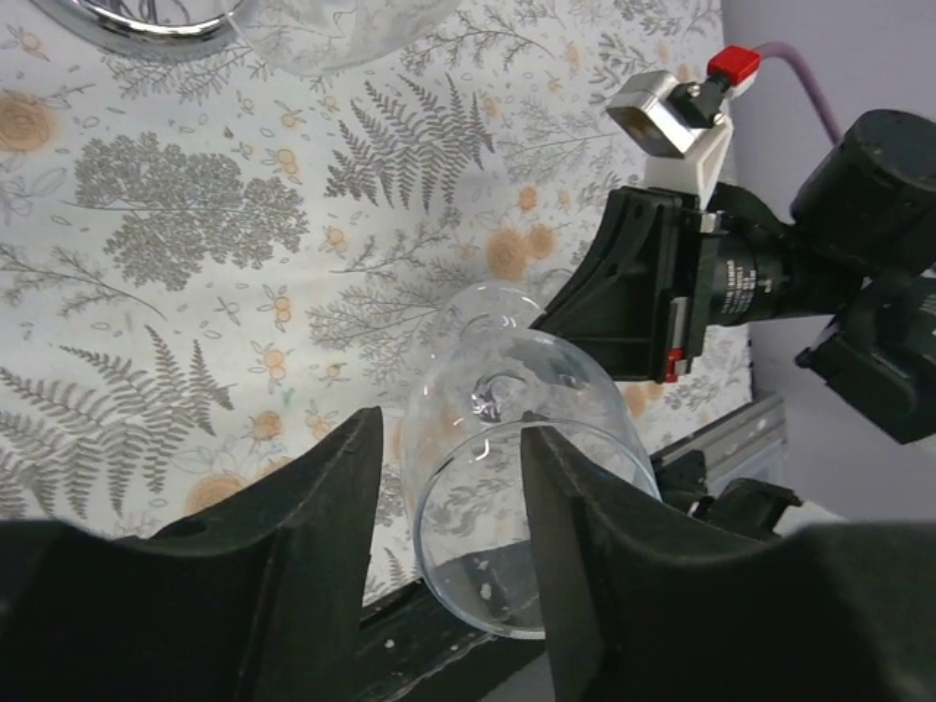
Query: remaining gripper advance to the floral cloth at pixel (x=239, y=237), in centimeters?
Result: Roughly 20 centimeters.
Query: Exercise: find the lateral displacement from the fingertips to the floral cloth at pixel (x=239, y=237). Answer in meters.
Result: Probably 0.14 meters to the left.
